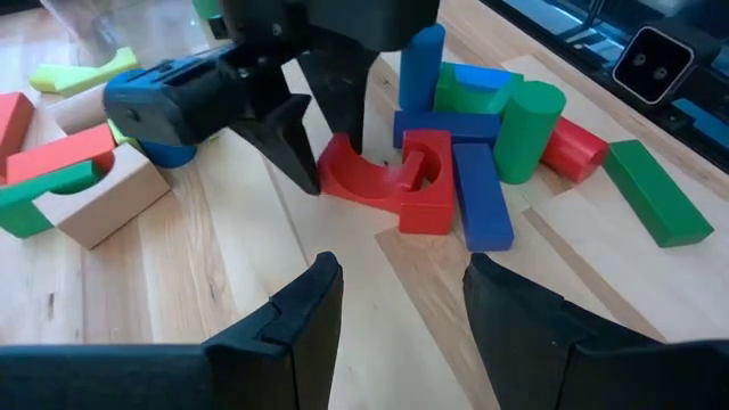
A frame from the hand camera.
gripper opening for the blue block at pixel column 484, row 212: 2.6 cm.
